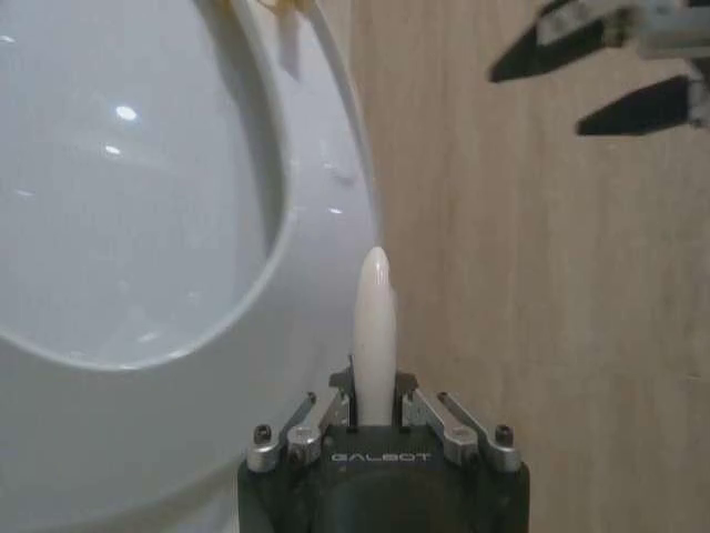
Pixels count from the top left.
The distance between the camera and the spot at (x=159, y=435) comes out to 8.0 inches.
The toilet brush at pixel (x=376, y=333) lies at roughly 6.7 inches from the camera.
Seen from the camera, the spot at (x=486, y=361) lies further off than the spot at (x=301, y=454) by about 17.5 inches.
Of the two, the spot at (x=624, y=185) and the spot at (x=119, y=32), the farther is the spot at (x=624, y=185).
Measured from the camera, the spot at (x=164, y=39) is 11.4 inches away.
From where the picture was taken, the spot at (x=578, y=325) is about 18.7 inches away.
